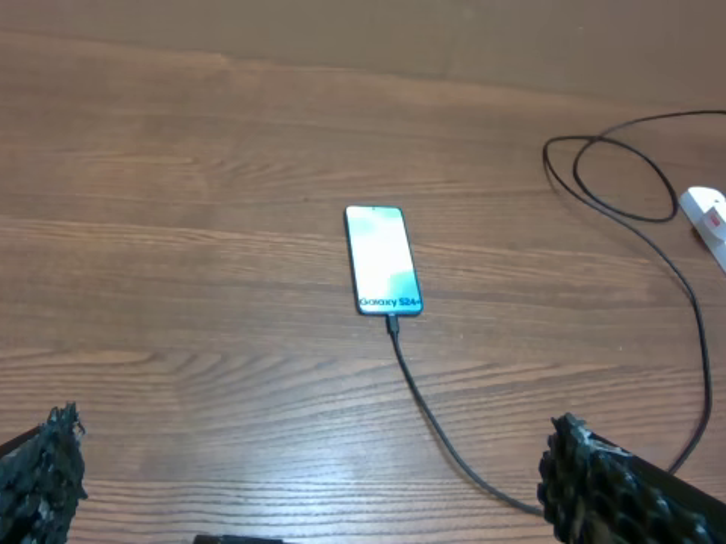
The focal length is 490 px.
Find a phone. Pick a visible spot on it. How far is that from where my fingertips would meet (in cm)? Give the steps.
Where the fingertips would meet: at (314, 446), depth ≈ 9.5 cm
Phone: at (383, 266), depth ≈ 58.0 cm
Ahead = object depth - fingertip depth = 58.0 - 9.5 = 48.5 cm
Right of the fingertips ≈ 7.6 cm
Down from the fingertips ≈ -4.1 cm
Straight-line distance = √(ahead² + right² + down²) = √(48.5² + 7.6² + (-4.1)²) = 49.3 cm
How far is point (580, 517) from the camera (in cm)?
8.5
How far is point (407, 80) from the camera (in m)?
0.830
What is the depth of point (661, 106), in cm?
90.6
